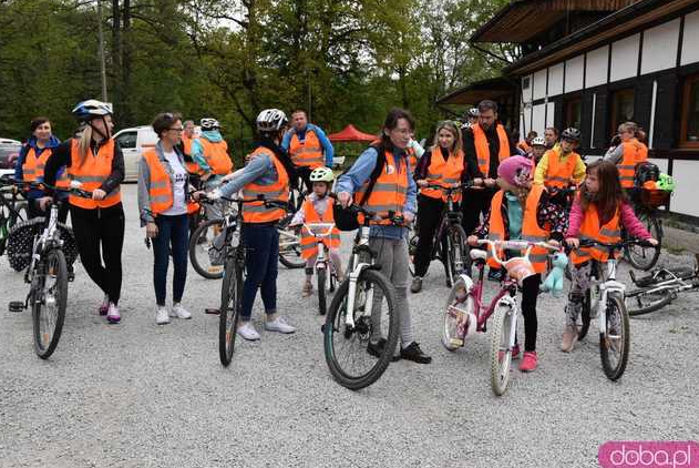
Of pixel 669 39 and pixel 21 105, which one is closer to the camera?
pixel 669 39

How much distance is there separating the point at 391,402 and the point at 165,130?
10.5 ft

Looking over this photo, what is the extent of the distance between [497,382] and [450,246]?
3.14 meters

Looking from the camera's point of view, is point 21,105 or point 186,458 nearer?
point 186,458

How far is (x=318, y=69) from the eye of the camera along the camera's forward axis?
35.2 m

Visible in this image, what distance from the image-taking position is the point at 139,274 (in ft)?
26.0

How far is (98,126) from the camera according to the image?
18.1 ft

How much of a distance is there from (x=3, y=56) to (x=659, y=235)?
35789 mm

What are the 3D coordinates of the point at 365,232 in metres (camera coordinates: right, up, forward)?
(0.11, 0.01, 4.47)

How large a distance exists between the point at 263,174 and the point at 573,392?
275 centimetres

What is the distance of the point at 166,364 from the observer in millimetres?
4743

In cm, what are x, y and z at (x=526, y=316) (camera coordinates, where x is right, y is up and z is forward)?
(128, -59, 467)

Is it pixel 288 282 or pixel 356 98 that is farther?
pixel 356 98

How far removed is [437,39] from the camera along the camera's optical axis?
185 ft

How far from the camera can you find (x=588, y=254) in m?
4.87

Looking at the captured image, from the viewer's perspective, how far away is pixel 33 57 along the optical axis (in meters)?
37.1

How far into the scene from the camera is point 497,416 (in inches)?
152

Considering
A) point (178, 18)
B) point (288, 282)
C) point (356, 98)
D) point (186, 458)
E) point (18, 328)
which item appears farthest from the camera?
point (356, 98)

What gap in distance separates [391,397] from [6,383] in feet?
8.44

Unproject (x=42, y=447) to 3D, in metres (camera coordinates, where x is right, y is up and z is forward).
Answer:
(-1.63, -1.13, 3.44)

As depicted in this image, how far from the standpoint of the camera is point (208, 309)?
5.67 metres

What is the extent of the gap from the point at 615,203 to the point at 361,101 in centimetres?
3783

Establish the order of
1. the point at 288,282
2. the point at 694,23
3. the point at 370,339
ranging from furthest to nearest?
1. the point at 694,23
2. the point at 288,282
3. the point at 370,339
